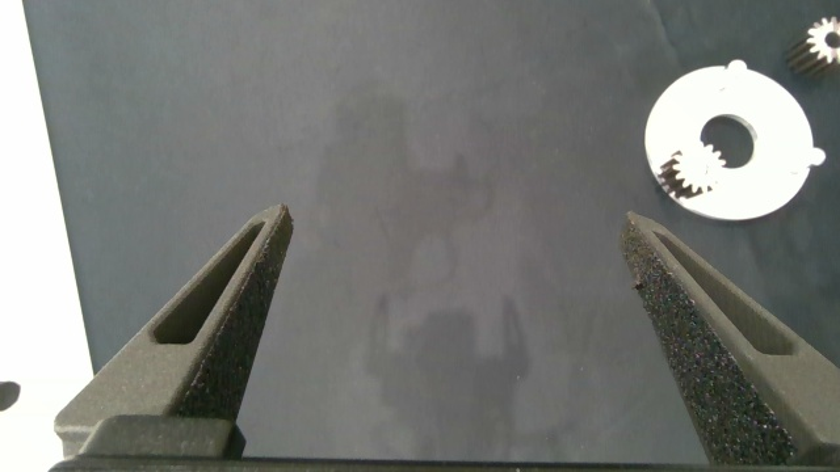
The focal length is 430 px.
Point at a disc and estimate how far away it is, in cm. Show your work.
Location: (775, 144)
Endpoints: (670, 85), (786, 202)
Size in the image = sqrt((786 - 670)**2 + (202 - 85)**2) = 165 px
Real size ~ 14.2 cm
Depth = focal length * real size / size in the image = 430 * 14.2 / 165 = 37.0 cm
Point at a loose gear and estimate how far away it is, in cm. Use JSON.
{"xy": [819, 47], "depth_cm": 36.6}
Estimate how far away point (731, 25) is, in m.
0.393
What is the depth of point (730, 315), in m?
0.091
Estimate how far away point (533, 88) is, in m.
0.391
